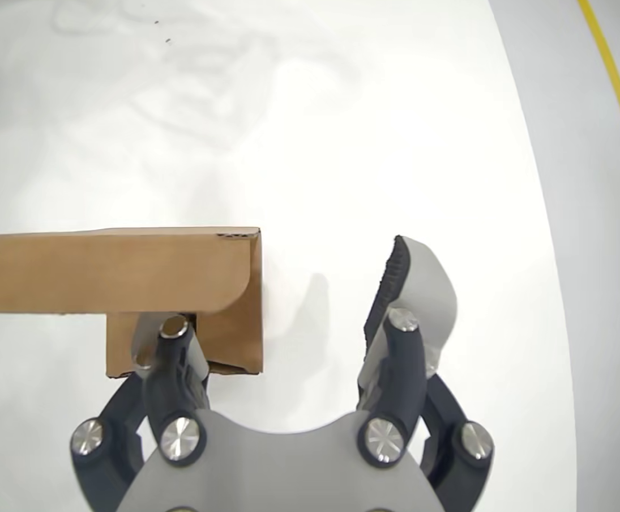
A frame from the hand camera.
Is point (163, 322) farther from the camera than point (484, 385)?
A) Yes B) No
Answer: B
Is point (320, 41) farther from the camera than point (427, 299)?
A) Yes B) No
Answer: A
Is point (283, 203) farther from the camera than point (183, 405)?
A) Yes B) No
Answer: A
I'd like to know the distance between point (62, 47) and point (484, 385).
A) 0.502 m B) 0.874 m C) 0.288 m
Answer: A
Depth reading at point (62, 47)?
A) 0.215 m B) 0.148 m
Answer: A
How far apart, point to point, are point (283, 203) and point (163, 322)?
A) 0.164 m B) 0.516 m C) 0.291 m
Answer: A
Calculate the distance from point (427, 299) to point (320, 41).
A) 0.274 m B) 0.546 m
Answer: A
